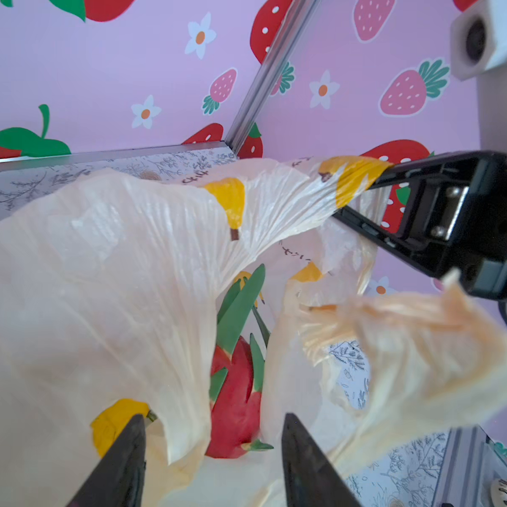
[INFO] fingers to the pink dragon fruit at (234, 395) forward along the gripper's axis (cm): 13.3
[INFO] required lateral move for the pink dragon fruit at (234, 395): right
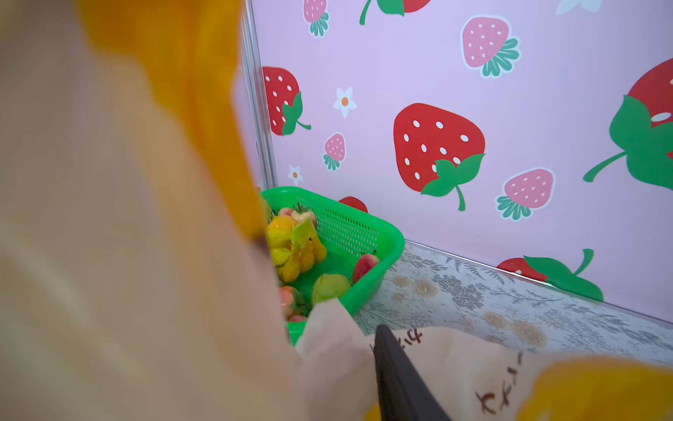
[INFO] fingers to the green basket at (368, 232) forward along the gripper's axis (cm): 31.6
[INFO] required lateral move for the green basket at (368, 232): right
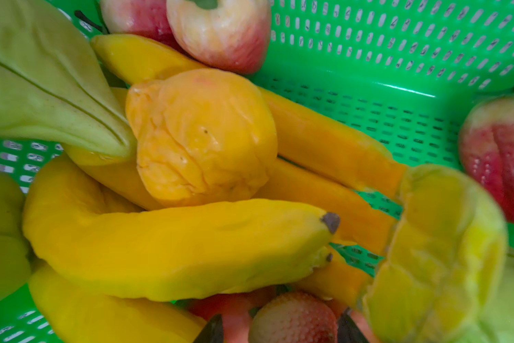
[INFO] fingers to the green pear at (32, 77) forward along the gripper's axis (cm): 5.6
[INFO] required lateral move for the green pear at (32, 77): left
